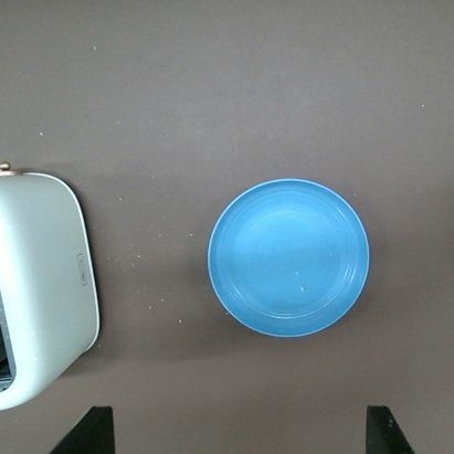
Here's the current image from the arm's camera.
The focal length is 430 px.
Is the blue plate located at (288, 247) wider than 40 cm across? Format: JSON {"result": false}
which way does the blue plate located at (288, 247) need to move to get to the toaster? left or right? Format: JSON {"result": "left"}
